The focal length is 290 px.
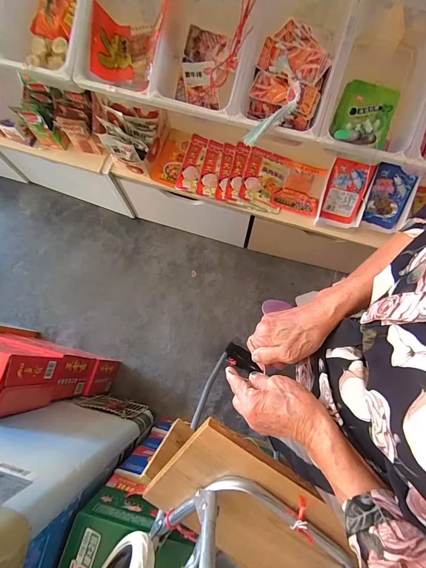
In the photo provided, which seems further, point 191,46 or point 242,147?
point 242,147

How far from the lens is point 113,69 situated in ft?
2.719

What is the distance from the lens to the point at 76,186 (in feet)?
4.160

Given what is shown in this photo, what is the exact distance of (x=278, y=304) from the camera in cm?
119.4

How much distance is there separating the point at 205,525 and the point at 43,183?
145.5 cm

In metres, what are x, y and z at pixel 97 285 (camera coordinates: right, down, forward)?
(-0.489, 0.013, 1.272)

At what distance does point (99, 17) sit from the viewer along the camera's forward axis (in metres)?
0.776

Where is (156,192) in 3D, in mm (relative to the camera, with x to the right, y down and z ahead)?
(-194, -314, 1051)

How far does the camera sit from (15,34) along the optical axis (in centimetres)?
81.4

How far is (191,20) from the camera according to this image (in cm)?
86.4

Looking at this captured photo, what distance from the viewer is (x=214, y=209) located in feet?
3.443

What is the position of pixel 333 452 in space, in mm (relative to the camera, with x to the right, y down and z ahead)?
(112, 157, 259)

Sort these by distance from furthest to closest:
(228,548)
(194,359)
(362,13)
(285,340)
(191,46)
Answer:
1. (194,359)
2. (191,46)
3. (362,13)
4. (228,548)
5. (285,340)

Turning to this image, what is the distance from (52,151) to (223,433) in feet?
3.506

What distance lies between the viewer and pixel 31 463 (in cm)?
44.0

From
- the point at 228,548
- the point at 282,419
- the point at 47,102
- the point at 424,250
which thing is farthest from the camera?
the point at 47,102

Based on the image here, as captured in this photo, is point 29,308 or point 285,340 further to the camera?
point 29,308

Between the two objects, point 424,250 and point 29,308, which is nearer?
point 424,250

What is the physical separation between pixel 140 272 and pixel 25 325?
50.9 centimetres

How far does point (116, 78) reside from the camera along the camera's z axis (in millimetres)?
849

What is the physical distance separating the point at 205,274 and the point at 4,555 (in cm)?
102.6

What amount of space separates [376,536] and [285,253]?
41.27 inches

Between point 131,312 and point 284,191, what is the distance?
756 millimetres
